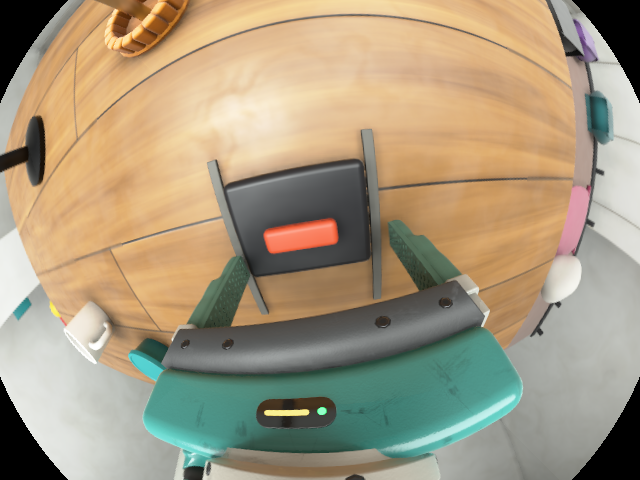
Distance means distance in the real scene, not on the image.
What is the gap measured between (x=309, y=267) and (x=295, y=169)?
74 mm

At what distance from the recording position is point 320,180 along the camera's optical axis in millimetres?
131

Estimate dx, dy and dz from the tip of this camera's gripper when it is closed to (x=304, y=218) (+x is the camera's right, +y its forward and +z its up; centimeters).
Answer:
(-0.7, -1.0, 2.2)

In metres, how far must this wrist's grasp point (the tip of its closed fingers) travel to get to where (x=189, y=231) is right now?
0.111

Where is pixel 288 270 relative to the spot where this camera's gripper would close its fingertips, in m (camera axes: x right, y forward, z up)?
(-0.021, 0.009, -0.016)

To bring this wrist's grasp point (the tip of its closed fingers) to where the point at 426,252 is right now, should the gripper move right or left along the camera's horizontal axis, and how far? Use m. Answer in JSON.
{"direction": "right", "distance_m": 0.059}

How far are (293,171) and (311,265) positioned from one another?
0.233 ft

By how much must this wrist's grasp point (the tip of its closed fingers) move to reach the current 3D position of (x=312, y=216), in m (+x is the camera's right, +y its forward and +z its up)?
(-0.001, -0.011, 0.024)

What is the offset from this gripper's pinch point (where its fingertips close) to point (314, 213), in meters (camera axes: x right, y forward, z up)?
(0.000, -0.012, 0.026)

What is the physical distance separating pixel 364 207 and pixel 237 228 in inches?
3.60

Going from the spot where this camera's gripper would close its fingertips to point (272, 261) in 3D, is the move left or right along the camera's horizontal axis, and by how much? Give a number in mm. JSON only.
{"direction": "left", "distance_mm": 32}

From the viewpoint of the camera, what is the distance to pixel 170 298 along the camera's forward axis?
193mm

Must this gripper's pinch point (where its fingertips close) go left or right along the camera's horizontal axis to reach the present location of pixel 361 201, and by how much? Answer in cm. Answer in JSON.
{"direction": "right", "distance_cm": 3.2}

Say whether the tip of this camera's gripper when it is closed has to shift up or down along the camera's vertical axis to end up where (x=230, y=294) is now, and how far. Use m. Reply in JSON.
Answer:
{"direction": "down", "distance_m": 0.027}

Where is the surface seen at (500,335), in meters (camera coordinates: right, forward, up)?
(0.353, 0.271, -0.187)

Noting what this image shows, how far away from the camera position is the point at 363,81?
113 mm

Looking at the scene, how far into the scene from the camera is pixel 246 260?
0.517 feet

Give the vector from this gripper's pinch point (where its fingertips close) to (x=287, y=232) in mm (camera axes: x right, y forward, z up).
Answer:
(-17, -17, 13)

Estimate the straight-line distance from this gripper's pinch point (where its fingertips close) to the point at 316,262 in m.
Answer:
0.011

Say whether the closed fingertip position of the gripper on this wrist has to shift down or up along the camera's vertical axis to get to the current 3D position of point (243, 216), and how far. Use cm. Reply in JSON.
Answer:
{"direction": "up", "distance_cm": 2.4}
